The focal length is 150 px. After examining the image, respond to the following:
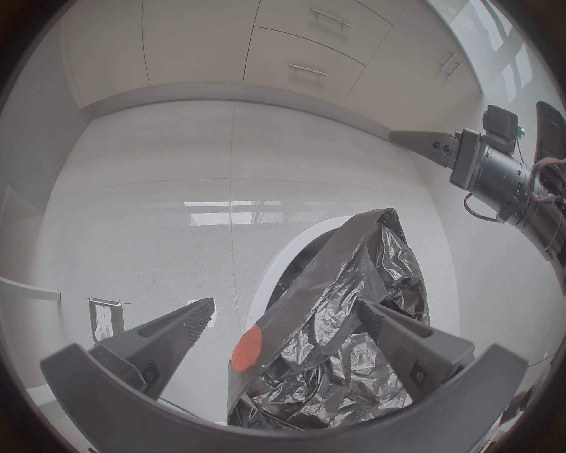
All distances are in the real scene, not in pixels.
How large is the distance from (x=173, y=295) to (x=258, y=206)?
0.297m

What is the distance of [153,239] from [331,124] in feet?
2.893

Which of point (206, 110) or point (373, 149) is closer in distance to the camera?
point (206, 110)

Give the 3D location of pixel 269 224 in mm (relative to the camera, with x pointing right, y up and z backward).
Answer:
(-34, 6, -394)

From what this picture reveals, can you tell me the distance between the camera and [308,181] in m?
0.485

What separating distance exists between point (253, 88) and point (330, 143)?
1.364ft

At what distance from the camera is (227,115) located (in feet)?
1.647

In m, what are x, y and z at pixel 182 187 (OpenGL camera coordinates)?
(-0.269, 0.105, -0.359)

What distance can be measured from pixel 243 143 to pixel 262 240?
1.106 feet

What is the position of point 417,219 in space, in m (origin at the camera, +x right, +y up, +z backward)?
(0.701, 0.035, -0.633)

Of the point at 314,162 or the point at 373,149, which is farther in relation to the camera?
the point at 373,149

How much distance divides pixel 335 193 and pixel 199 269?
0.466m

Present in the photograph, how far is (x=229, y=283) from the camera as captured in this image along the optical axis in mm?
316

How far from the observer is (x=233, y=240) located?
0.353m

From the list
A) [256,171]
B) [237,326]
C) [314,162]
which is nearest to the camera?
[237,326]

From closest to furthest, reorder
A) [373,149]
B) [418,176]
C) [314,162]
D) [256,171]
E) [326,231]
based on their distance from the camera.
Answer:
[326,231] < [256,171] < [314,162] < [373,149] < [418,176]

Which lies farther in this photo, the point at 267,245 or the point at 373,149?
the point at 373,149

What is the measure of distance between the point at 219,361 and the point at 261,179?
1.554ft

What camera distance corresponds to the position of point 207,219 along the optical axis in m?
0.352

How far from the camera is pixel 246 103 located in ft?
1.848

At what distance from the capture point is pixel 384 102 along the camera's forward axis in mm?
534

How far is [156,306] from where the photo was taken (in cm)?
24.9

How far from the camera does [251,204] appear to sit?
399mm
